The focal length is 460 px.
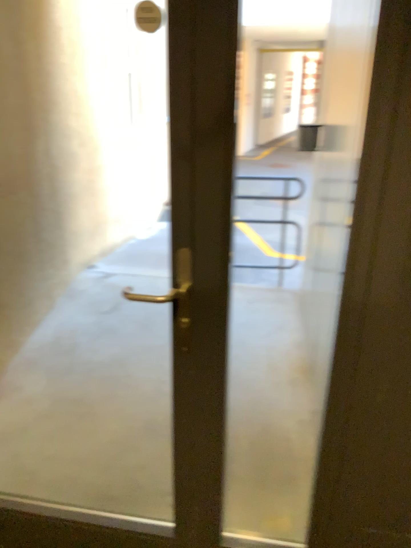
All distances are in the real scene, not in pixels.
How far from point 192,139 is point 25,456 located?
169cm

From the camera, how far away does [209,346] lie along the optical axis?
1.20 metres

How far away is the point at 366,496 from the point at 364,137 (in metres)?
0.96

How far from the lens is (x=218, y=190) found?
3.37 ft

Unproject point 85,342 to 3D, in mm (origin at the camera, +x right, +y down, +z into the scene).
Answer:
(-748, 468, 2904)

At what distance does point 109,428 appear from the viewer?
2.19 metres

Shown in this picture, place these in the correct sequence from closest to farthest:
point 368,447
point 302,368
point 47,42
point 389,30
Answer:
point 389,30 < point 368,447 < point 302,368 < point 47,42

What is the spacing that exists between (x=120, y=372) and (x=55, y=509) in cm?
109

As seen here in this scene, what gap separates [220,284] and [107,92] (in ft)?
8.44

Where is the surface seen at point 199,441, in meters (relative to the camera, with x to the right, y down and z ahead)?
(-0.02, 0.49, 1.30)

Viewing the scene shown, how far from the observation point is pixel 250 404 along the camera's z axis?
2.41 meters

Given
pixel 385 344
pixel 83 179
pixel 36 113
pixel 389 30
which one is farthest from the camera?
pixel 83 179

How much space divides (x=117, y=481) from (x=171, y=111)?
154 cm

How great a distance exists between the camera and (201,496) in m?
1.37

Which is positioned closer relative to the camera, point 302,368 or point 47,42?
point 302,368

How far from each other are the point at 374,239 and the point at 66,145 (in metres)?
3.14

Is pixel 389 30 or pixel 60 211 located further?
pixel 60 211

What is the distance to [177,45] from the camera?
0.93 meters

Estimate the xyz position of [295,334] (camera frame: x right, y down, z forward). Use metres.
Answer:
(0.55, 0.40, 2.81)

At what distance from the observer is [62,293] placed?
3.57 meters

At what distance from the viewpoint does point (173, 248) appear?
3.63ft

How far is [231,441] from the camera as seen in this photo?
2148 millimetres
